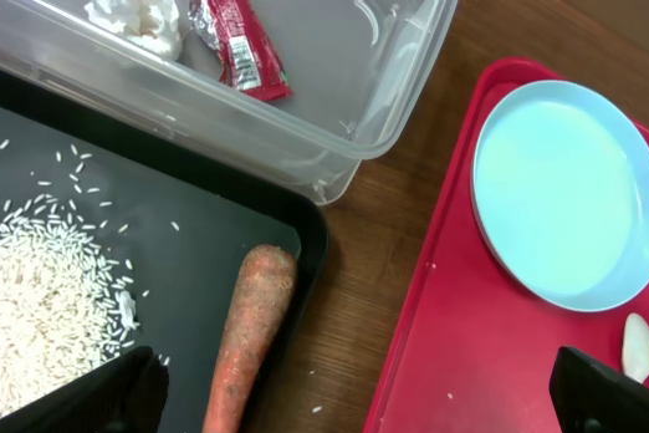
**Question:** Say the move that gets the fingers lined up with the red wrapper. Report lengths in inches.
**Answer:** 3.1 inches left / 2.3 inches up.

**Question:** is it lined up with the orange carrot within 2 inches or not
True or false?
**Answer:** False.

**Question:** Distance the end effector must still advance to come level with the pale blue plate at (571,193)? Report lengths in inches.
**Answer:** 9.7 inches.

**Question:** What side-to-side motion aligns the claw with the pale blue plate? Report lengths in inches.
**Answer:** 7.1 inches right.

**Question:** How much further along its pointing direction must the tool tip go to reach the level of the red wrapper? Report lengths in inches.
**Answer:** 8.7 inches.

